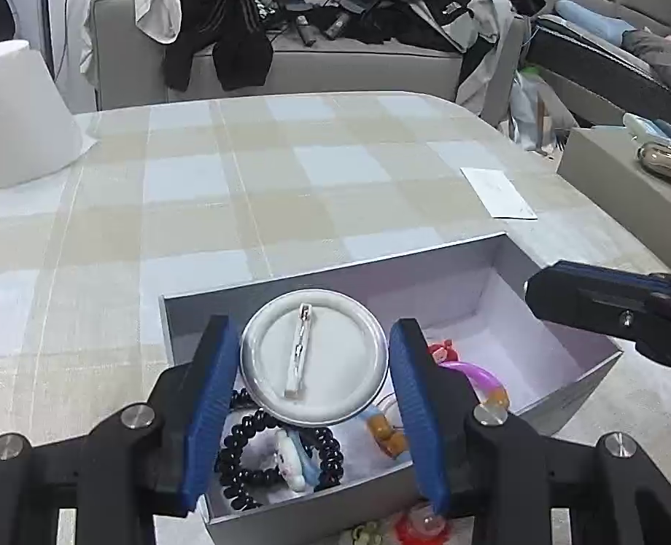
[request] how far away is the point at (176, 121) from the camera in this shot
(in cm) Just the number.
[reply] 45.5
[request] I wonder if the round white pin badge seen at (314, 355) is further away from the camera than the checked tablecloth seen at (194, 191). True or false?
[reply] False.
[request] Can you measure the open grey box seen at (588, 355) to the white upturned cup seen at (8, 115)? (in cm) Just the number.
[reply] 45.0
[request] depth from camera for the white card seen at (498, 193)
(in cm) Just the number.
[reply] 40.4
